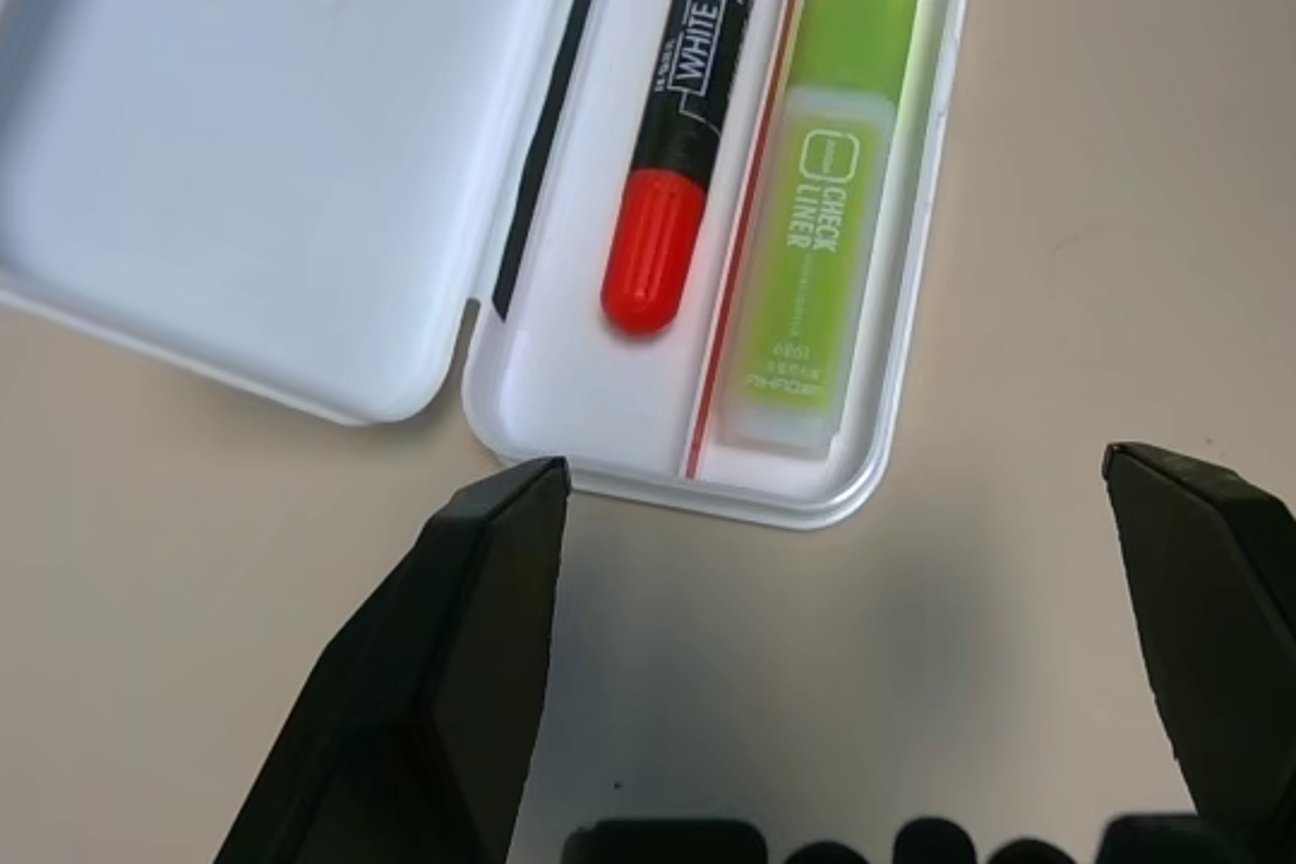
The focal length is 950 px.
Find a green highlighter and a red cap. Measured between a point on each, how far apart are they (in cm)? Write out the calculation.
Green highlighter: pixel (829, 152), depth ≈ 20.3 cm
Red cap: pixel (663, 205), depth ≈ 19.6 cm
Difference across the image ≈ 3.7 cm
Depth difference = 20.3 - 19.6 = 0.7 cm
Straight-line distance = sqrt(difference across the image^2 + depth difference^2) = sqrt(3.7^2 + 0.7^2) = 3.8 cm
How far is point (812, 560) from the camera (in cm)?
19.1
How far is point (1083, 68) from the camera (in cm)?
21.7
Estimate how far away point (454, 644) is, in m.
0.085
